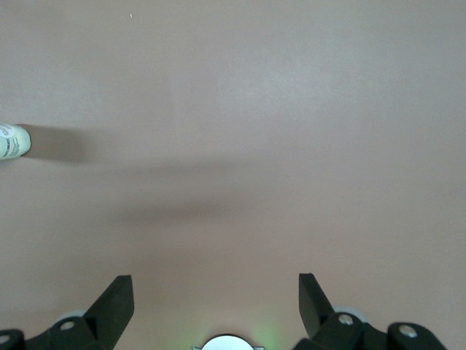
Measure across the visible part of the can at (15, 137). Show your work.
Actual span ≈ 6.9 cm
Edge pixels: (15, 125), (15, 157)
Apparent span = 157 - 125 = 32 px
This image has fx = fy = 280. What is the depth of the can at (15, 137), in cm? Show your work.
Distance from the camera = focal length × actual span / apparent span = 280 × 6.9 / 32 = 60.4 cm
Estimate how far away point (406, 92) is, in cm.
58.2
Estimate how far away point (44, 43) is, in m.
0.587
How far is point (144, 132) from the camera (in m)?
0.619
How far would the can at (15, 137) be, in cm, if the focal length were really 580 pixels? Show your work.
Distance from the camera = focal length × actual span / apparent span = 580 × 6.9 / 32 = 125.1 cm
